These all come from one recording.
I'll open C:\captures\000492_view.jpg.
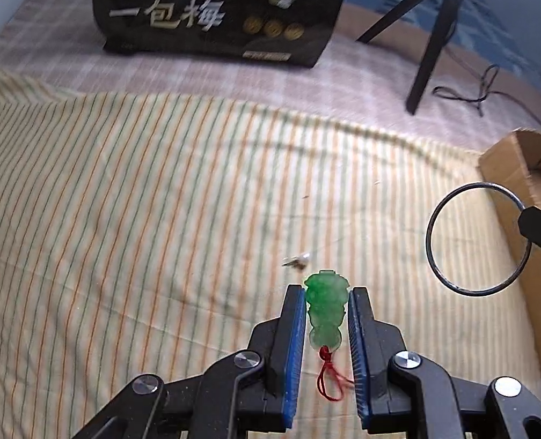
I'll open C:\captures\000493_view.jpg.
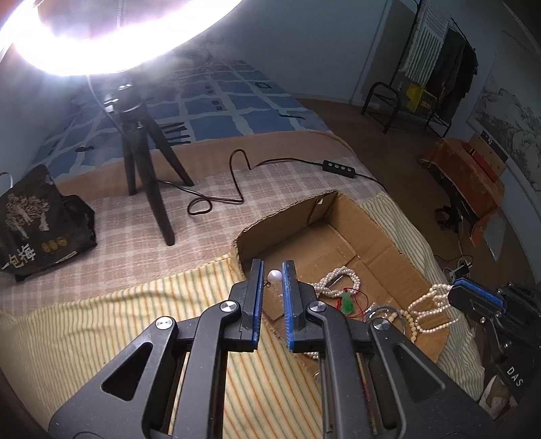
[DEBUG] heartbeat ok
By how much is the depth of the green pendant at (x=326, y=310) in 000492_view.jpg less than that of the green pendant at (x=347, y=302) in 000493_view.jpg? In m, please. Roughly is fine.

0.11 metres

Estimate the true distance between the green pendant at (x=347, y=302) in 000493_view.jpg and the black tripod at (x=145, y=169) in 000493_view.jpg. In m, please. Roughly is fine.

0.29 metres

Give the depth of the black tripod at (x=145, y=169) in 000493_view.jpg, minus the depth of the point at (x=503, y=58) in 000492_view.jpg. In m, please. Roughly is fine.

-0.32 metres

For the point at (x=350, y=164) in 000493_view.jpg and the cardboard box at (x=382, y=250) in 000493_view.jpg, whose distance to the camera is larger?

The point at (x=350, y=164) in 000493_view.jpg

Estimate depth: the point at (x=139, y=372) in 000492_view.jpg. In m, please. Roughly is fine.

0.18 metres

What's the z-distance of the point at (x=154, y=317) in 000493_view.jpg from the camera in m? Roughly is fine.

0.19 metres

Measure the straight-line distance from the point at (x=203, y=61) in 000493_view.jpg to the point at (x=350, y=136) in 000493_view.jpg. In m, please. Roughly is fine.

1.04 metres

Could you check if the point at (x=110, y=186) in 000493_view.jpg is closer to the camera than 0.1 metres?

No

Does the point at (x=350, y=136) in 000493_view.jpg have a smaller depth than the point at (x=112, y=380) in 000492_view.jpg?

No

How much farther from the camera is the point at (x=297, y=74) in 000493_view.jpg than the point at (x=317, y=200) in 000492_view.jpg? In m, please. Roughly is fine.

1.16 metres

